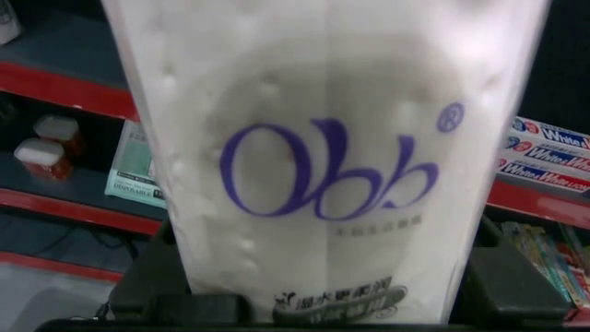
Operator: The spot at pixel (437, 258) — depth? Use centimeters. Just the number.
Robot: 7
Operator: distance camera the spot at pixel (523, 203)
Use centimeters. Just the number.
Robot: 48
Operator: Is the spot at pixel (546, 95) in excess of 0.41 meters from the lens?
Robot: yes
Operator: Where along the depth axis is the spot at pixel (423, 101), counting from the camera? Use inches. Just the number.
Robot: 2
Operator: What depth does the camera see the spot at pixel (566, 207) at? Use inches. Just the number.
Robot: 19
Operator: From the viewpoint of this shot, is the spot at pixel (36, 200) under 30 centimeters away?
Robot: no
